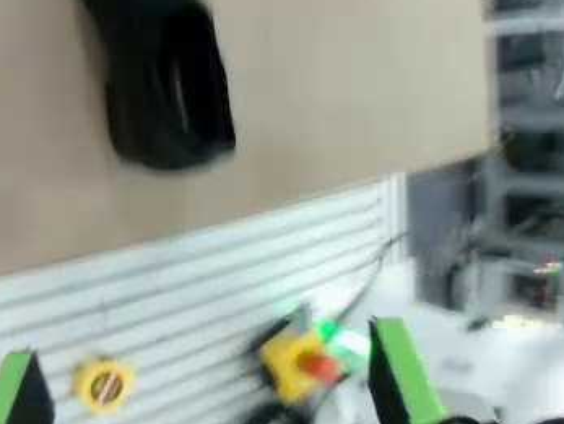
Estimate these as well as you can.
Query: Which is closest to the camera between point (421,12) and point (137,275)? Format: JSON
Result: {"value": "point (137,275)"}
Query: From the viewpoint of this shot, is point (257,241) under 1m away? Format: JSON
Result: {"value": true}
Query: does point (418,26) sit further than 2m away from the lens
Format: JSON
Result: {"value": false}
